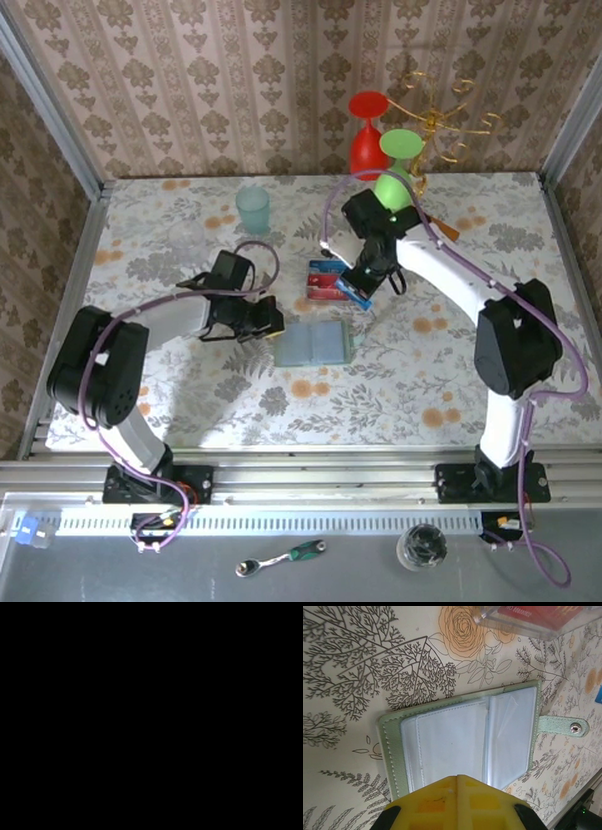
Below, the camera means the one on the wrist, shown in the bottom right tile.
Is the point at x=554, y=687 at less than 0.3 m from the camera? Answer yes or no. yes
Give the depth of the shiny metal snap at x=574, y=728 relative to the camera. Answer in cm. 18.0 cm
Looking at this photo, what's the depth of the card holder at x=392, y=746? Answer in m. 0.103 m
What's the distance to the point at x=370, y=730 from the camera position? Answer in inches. 3.8 in
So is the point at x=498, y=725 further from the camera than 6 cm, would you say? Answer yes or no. yes
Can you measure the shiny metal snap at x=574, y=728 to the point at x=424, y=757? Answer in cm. 15.4 cm
